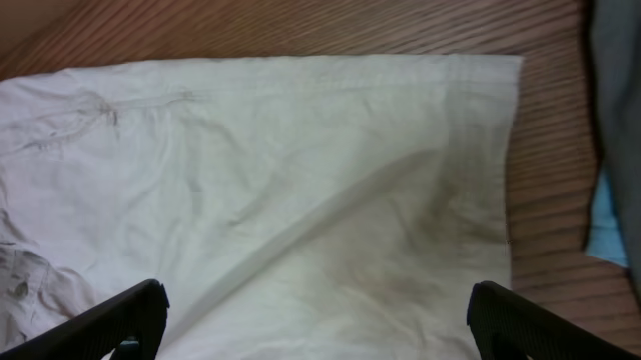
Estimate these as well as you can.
what sideways move puts the gripper in line with the grey garment at [619, 121]? Use a full sentence.
The horizontal offset in the image from the tool tip to the grey garment at [619, 121] is 0.154 m right.
quick one: wrist camera frame, up or down for the fingers to point at the grey garment at [619, 121]
Use a full sentence.
In this camera frame, the fingers aim at the grey garment at [619, 121] once they move up.
How distant is the beige cloth at [278, 183] from the gripper fingertips? Use a full sentence.
Right now, the beige cloth at [278, 183] is 0.160 m from the gripper tips.
What's the forward offset of the grey garment at [619, 121] from the fingertips along the tool axis? Use a full sentence.
The approach-axis offset between the TCP and the grey garment at [619, 121] is 0.092 m.
